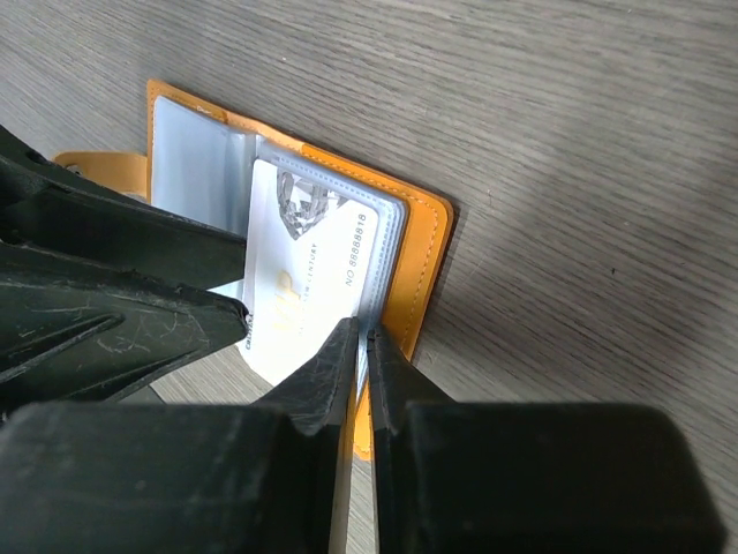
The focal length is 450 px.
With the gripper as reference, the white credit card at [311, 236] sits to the left.
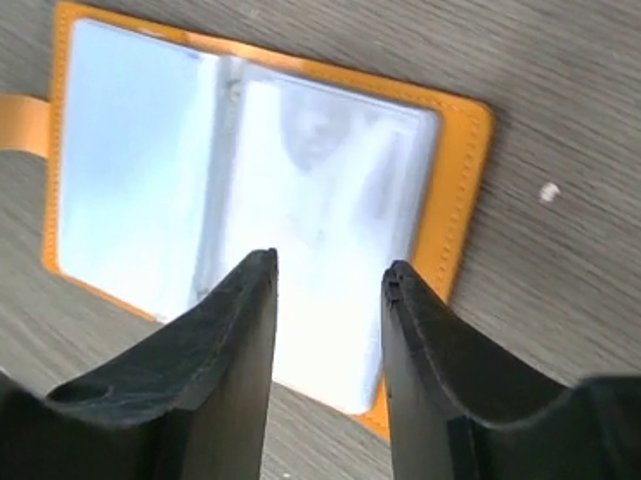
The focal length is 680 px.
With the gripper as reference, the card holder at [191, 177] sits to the left.
